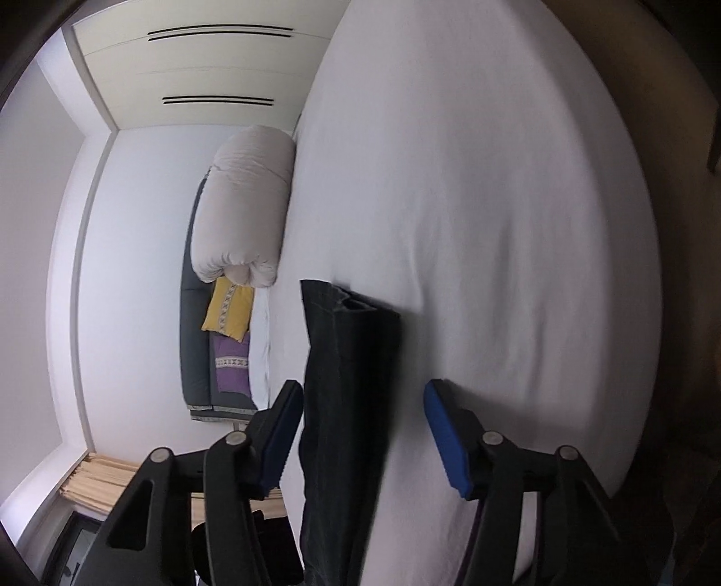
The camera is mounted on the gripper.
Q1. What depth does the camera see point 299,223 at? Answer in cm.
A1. 59.8

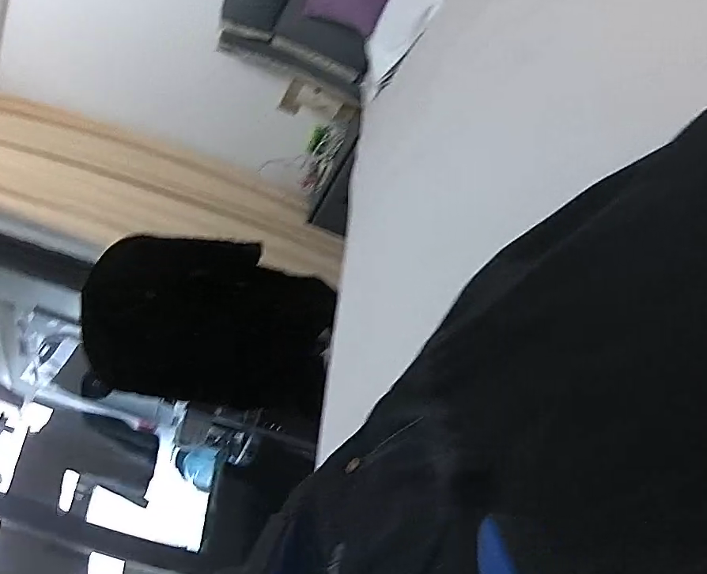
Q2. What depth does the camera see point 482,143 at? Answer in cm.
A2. 45.5

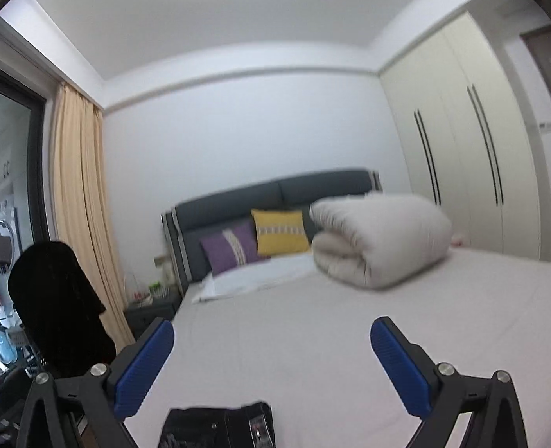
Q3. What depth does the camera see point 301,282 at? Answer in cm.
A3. 138.3

